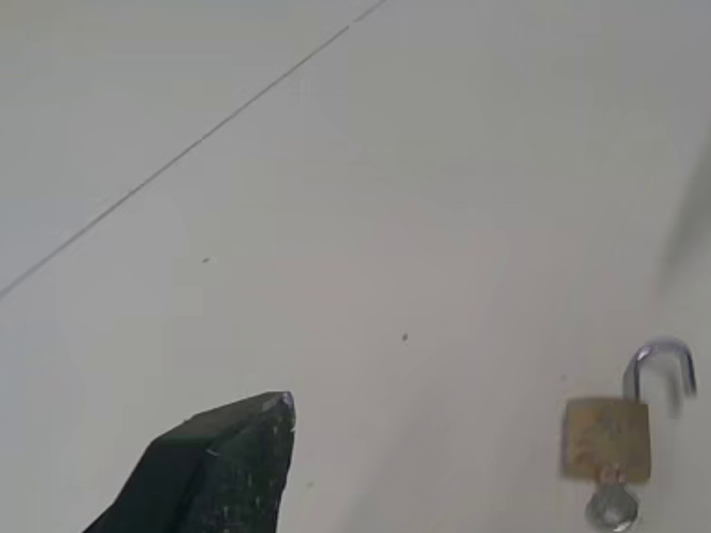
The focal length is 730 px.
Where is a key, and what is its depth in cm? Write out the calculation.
Position in the image: (614, 510)
Endpoints: (591, 498), (635, 520)
Size in pixels = √((635 - 591)² + (520 - 498)²) = 49 px
Physical size ≈ 1.3 cm
Distance from the camera = focal length × physical size / size in pixels = 730 × 1.3 / 49 = 19.4 cm
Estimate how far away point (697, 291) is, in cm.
24.6
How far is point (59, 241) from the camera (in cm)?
28.7
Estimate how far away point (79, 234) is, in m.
0.292
